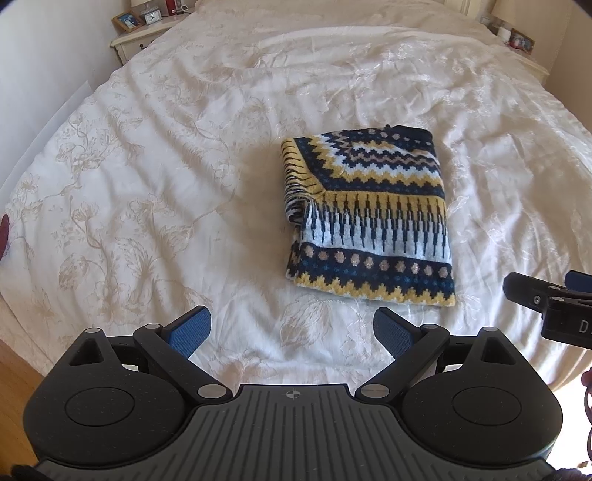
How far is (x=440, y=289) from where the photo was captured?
270 mm

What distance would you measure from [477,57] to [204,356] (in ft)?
3.993

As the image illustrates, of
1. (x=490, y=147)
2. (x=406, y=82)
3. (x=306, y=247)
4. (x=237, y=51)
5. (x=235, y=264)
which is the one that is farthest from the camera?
(x=237, y=51)

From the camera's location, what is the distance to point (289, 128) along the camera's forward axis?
0.428 meters

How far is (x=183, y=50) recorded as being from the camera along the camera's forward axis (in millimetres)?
620

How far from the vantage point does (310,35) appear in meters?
0.642

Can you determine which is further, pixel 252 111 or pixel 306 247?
pixel 252 111

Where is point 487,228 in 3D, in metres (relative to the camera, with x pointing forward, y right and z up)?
(0.328, 0.284, 0.028)

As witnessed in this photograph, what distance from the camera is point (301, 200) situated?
300 millimetres

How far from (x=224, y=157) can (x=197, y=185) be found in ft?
0.205

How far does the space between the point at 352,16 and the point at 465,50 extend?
479 mm

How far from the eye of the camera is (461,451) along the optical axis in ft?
0.118

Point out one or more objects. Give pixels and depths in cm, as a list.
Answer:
- white bedspread (167, 166): 38.8 cm
- small knitted sweater (370, 218): 29.7 cm

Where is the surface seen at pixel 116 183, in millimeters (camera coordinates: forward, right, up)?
(376, -288, 106)

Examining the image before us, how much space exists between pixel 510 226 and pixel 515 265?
0.216ft

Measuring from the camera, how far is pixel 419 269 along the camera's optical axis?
278mm

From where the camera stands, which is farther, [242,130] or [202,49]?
[202,49]

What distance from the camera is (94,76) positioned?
1087mm
